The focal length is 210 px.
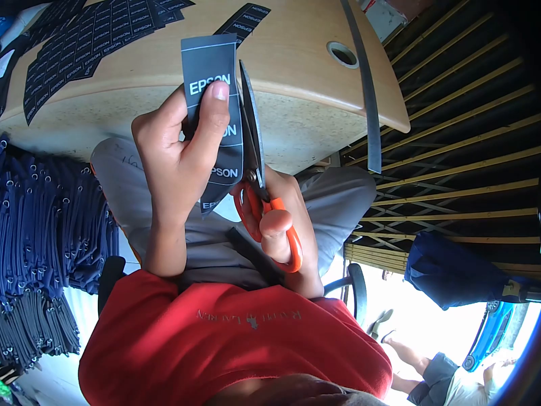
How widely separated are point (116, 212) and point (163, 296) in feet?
0.76

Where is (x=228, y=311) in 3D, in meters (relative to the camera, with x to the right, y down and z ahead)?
(-0.060, 0.166, 0.283)

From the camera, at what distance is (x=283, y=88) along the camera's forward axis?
0.26m

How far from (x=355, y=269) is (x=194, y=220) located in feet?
1.32

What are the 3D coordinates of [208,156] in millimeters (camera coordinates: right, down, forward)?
(-42, -32, 138)

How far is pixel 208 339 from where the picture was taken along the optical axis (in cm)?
20.4

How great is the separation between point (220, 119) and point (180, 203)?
0.268ft

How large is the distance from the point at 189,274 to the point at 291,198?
0.28 meters

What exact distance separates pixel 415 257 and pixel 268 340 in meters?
0.55

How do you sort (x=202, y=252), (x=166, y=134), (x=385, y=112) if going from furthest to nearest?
(x=202, y=252)
(x=385, y=112)
(x=166, y=134)

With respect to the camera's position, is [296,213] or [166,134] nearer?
[166,134]

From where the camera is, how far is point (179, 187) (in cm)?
14.8

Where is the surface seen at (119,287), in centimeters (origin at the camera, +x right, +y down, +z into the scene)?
(-23.5, 13.9, 24.6)

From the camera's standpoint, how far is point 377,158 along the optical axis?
0.28m

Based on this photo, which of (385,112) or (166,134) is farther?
(385,112)

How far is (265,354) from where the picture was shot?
0.20m

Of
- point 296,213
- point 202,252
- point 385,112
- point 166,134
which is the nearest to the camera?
point 166,134

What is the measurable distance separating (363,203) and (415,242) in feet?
0.95

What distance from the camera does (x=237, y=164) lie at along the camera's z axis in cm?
17.1

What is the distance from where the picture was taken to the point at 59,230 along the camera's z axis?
1.383 ft

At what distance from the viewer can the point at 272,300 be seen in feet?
1.02

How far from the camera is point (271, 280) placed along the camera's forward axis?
0.40 meters
